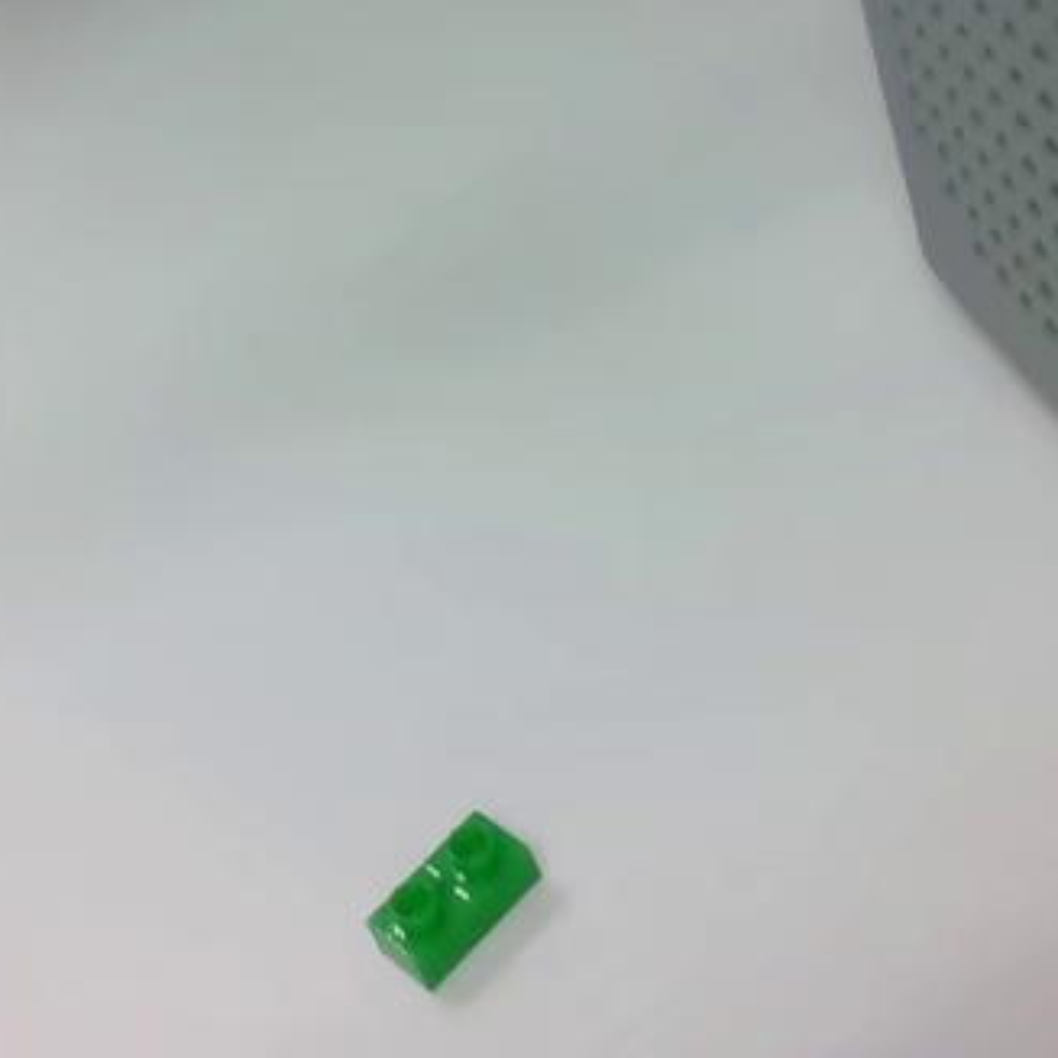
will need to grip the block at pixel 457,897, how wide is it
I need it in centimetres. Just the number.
1.9
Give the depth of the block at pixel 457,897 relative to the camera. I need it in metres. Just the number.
0.376
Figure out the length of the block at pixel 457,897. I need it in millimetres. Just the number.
34
